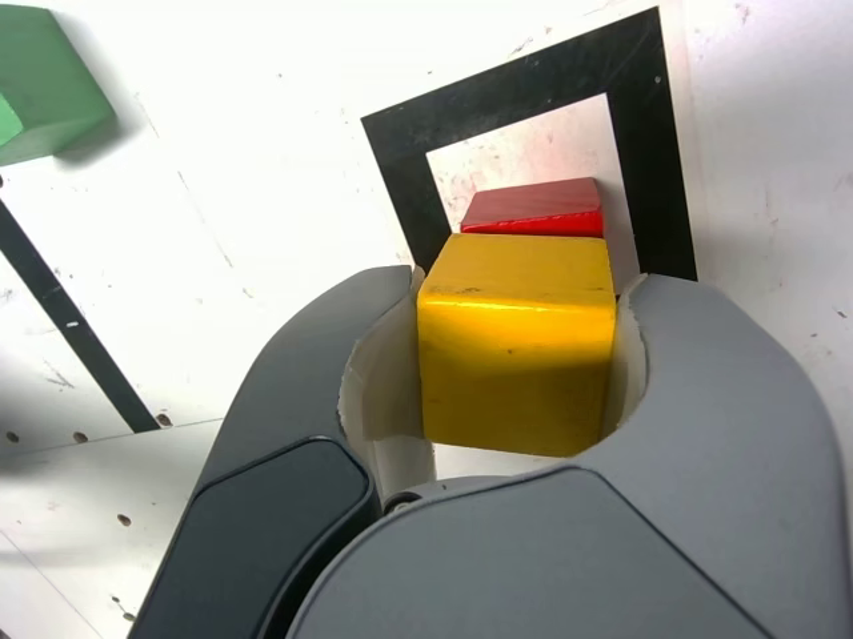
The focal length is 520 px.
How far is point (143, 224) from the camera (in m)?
0.219
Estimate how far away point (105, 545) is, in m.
0.347
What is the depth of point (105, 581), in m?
0.370
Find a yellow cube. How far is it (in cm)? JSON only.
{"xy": [517, 338], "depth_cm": 10.7}
